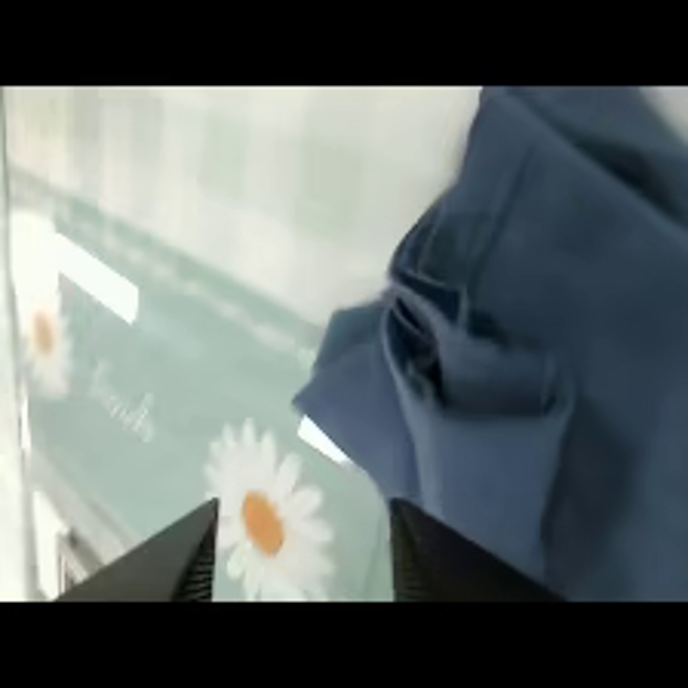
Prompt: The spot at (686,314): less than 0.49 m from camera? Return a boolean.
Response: True

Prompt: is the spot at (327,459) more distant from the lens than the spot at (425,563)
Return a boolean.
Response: True

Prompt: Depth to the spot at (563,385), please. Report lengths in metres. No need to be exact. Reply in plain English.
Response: Estimated at 0.24 m.

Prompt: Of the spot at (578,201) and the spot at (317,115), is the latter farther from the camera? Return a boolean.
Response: True

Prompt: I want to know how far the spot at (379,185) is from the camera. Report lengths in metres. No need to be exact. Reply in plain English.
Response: Depth: 0.29 m.

